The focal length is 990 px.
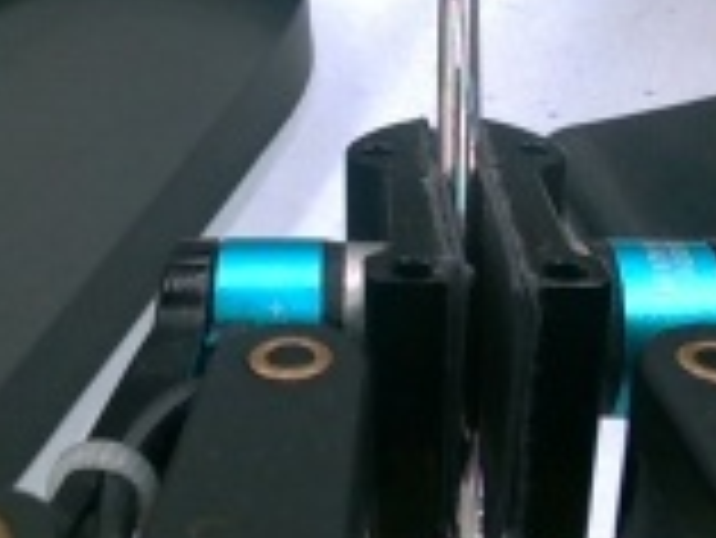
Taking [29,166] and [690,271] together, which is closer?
[690,271]

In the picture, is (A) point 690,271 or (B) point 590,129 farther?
(B) point 590,129

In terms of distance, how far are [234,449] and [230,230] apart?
0.223 m

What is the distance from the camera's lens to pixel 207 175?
0.899 feet

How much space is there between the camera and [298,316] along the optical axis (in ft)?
0.282

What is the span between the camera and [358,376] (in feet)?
0.231

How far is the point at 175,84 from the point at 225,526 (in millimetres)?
286

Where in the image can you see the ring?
(453, 25)

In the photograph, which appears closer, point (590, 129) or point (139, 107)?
point (590, 129)

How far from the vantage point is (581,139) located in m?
0.275

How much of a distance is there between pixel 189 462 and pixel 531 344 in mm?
31

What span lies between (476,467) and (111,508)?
37 millimetres

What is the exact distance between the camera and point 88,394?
24.8 cm

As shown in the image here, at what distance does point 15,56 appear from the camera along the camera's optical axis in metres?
0.340

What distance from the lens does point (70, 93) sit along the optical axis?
0.326 meters

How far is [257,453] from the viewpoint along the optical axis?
0.063 m

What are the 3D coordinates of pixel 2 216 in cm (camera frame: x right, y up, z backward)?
(-10.4, 1.6, -29.1)

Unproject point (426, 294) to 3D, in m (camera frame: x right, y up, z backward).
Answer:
(0.006, -0.002, -0.082)
